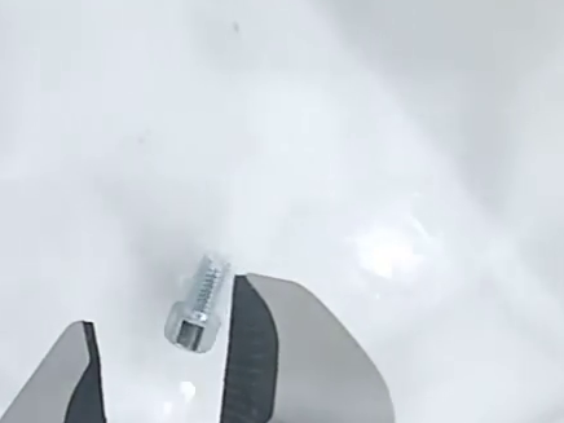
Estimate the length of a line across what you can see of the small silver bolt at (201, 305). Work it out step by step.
Real span ≈ 2.5 cm
Opposite edges: (182, 348), (223, 258)
Apparent span = √((223 − 182)² + (348 − 258)²) = 99 px
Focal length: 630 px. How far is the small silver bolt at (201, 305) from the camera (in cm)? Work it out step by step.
Distance from the camera = focal length × real span / apparent span = 630 × 2.5 / 99 = 15.9 cm
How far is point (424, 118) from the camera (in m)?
0.131
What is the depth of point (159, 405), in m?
0.183
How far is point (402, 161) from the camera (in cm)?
13.7
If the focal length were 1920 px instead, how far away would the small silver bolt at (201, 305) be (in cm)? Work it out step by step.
Distance from the camera = focal length × real span / apparent span = 1920 × 2.5 / 99 = 48.5 cm
